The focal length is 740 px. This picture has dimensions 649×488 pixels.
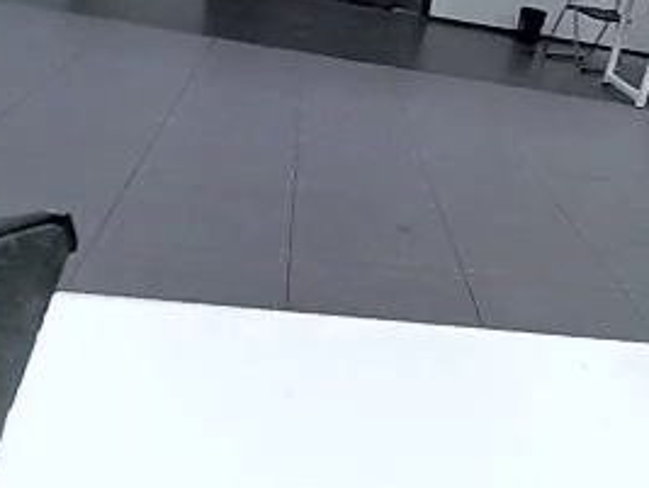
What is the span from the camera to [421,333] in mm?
431

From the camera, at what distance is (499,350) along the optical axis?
16.76 inches

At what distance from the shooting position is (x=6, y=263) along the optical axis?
90mm

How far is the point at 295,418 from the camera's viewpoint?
14.05 inches

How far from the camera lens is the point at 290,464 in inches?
13.01

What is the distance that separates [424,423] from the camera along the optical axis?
363 millimetres

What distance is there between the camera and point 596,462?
0.351 m

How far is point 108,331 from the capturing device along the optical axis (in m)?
0.400

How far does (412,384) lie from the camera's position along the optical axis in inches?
15.30
